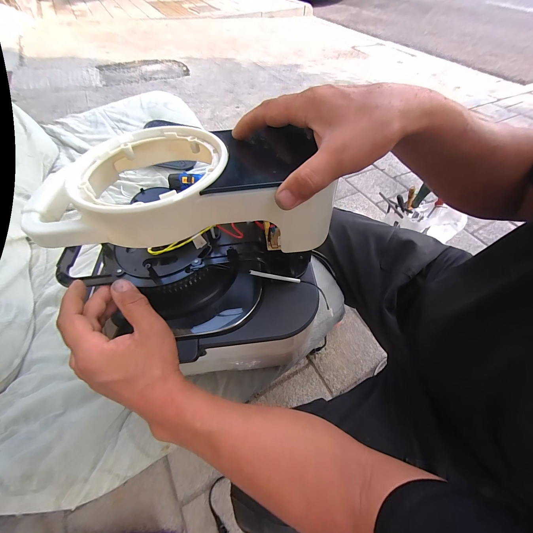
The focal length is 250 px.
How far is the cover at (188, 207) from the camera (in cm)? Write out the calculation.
Edges: (25, 205), (332, 213)
True size ≈ 36.3 cm
Apparent size = √((332 - 25)² + (213 - 205)²) = 307 px
Distance = focal length × true size / apparent size = 250 × 36.3 / 307 = 29.6 cm
